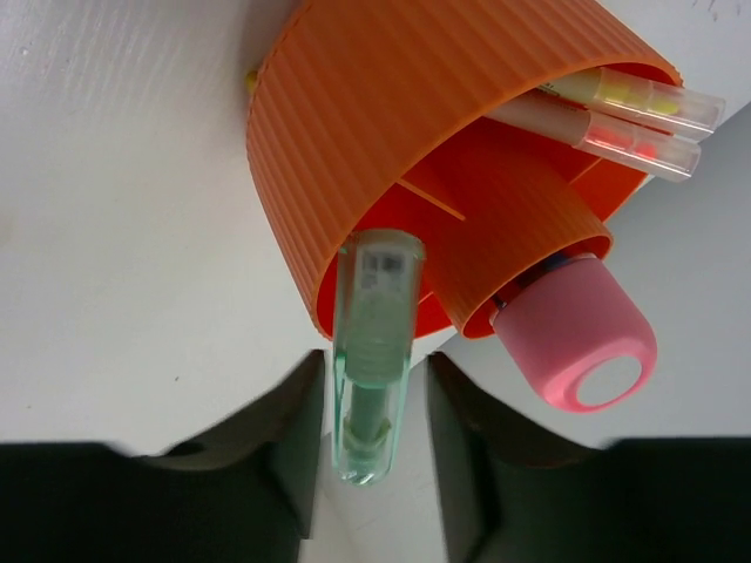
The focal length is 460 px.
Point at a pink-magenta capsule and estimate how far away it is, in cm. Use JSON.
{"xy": [575, 334], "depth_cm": 13.7}
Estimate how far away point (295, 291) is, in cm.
33.8
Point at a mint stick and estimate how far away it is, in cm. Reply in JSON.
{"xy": [373, 352], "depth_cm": 11.8}
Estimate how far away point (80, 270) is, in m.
0.22
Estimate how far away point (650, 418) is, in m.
0.54
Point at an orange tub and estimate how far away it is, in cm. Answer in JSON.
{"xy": [387, 129], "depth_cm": 11.3}
